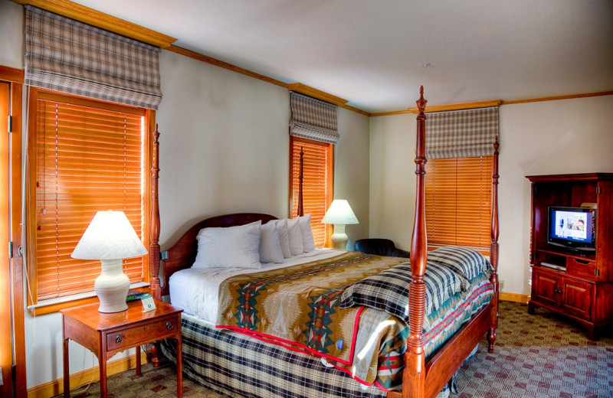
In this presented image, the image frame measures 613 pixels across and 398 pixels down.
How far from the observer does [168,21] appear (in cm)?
297

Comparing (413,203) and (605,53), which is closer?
(605,53)

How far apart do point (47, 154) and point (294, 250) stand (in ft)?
7.50

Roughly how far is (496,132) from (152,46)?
4.40 metres

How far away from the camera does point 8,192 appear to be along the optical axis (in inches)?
102

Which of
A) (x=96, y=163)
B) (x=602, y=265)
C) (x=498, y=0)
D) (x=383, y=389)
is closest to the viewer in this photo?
(x=383, y=389)

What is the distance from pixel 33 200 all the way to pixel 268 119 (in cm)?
247

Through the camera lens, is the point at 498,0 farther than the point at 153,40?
No

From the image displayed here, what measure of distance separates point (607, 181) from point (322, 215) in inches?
126

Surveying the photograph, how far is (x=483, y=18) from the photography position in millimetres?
2832

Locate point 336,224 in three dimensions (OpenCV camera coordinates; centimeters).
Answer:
(39, 33, 512)

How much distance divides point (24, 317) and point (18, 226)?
1.97 feet

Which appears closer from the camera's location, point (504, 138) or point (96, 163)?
point (96, 163)

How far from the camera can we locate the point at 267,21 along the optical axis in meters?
2.95

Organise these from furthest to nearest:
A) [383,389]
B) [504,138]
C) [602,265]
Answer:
[504,138], [602,265], [383,389]

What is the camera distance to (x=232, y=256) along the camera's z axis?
3.37m

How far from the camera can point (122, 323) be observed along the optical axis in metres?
2.39

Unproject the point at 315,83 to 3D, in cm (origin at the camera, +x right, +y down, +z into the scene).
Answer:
(10, -136, 468)

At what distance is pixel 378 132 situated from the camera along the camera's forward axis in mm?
6371

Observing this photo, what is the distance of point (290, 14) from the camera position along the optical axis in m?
2.84

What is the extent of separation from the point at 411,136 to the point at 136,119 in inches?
162

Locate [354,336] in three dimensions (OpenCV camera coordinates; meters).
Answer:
(0.26, 0.76, 2.18)

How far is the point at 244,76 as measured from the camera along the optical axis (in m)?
4.17
